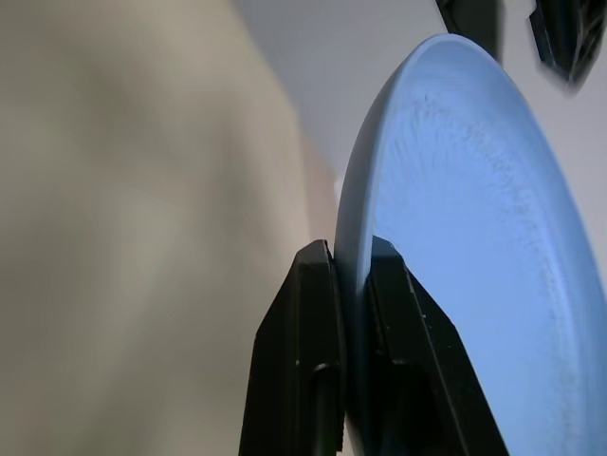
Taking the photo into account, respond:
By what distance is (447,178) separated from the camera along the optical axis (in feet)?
0.500

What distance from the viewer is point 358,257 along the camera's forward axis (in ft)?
0.239

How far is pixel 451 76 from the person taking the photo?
5.79 inches

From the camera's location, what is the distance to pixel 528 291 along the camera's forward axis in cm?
19.1

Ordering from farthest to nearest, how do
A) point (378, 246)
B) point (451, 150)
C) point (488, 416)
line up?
point (451, 150) > point (378, 246) > point (488, 416)

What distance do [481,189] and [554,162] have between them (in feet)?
0.232

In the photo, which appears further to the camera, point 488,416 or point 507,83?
point 507,83

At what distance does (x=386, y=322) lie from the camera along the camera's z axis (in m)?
0.064

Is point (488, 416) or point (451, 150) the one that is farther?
point (451, 150)

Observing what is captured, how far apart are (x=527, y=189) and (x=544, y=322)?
70 mm

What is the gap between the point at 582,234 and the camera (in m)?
0.216

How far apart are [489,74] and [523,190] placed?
0.230 ft

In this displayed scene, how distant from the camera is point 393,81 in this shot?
97 mm

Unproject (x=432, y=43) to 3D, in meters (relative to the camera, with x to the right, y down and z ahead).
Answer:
(0.045, -0.062, 0.124)

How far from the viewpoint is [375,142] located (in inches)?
3.22

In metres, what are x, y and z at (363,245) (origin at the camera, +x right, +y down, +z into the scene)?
(0.013, 0.003, 0.073)

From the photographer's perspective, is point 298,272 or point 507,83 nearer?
point 298,272

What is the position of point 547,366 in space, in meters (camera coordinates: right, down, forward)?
(0.125, 0.069, 0.187)

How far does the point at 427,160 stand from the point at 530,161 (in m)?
0.094

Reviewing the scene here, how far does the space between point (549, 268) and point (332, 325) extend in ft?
0.643

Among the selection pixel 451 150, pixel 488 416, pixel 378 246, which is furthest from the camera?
pixel 451 150

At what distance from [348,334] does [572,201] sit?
0.213 metres

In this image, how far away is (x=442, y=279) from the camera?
0.144 meters
